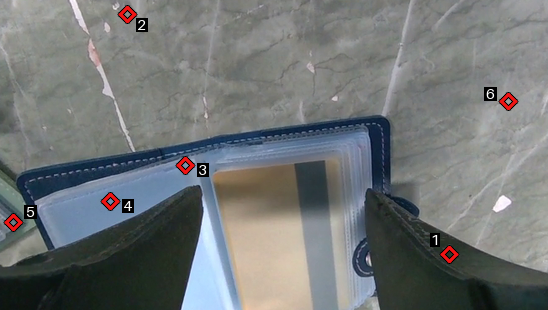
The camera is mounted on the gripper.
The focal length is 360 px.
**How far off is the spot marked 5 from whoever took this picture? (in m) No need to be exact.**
0.17 metres

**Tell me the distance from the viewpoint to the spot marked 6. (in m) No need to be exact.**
0.16 metres

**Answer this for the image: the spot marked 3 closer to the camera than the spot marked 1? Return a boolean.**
false

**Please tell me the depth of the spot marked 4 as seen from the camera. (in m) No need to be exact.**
0.15 metres

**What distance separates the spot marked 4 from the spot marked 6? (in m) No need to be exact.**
0.18 metres

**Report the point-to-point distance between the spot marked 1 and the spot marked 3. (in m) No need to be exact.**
0.11 metres

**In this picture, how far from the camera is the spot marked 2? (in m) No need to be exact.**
0.14 metres

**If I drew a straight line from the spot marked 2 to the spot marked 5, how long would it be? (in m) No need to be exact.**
0.10 metres

